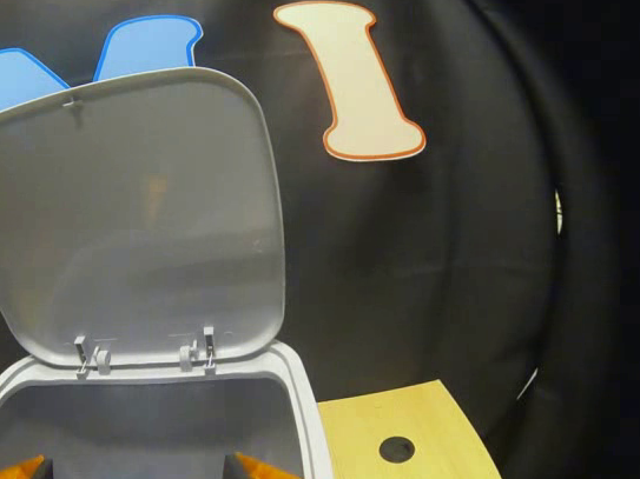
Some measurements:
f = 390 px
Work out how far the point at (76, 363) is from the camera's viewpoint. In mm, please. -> 230 mm
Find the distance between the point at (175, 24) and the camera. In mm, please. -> 458 mm
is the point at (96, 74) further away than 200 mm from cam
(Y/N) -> Y
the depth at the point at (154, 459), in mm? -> 270 mm
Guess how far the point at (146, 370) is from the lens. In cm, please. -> 24.4 cm
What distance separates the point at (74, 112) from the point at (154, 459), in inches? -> 13.2 in
